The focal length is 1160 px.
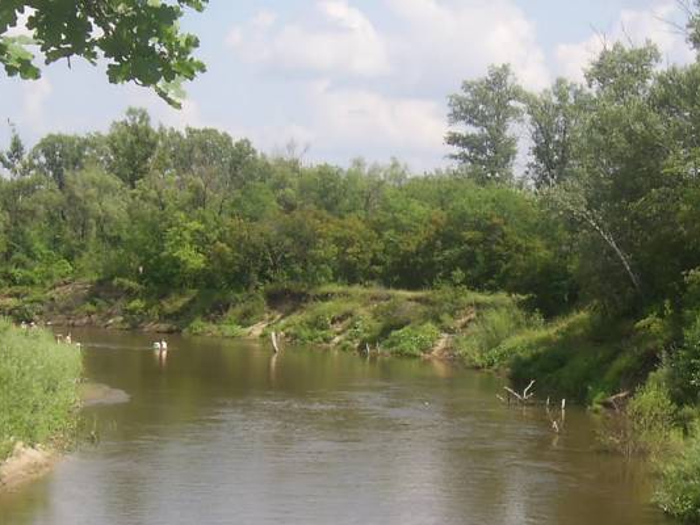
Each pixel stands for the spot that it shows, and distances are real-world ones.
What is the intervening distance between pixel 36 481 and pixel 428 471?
10.6 meters

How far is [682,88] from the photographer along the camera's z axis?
52.8 meters

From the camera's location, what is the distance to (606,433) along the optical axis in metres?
37.4

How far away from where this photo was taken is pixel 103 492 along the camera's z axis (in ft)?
96.3

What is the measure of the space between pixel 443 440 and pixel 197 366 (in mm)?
27219

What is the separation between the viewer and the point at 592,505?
28.3 meters

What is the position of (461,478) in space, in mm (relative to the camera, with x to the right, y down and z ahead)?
(3058, 5909, 31752)

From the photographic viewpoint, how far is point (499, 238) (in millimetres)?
76372

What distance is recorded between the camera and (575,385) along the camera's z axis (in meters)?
48.3

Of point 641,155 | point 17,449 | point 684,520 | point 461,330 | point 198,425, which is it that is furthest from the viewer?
point 461,330

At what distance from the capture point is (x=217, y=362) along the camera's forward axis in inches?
2577

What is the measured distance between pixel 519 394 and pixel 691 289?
1047 centimetres

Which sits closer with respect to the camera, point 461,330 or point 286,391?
point 286,391

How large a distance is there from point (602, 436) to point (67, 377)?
696 inches

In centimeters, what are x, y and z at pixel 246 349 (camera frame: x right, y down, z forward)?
(-669, 565, 7555)

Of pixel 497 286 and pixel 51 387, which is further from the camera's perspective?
pixel 497 286

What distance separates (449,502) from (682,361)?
10209 millimetres

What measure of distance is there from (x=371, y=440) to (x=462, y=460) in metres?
4.40

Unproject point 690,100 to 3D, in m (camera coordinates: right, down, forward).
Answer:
(15.49, -7.39, 52.49)

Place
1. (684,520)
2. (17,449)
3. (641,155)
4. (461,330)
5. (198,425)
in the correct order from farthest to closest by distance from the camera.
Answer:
1. (461,330)
2. (641,155)
3. (198,425)
4. (17,449)
5. (684,520)

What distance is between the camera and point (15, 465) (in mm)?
31165

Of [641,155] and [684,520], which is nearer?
[684,520]

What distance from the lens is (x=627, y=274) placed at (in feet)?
165
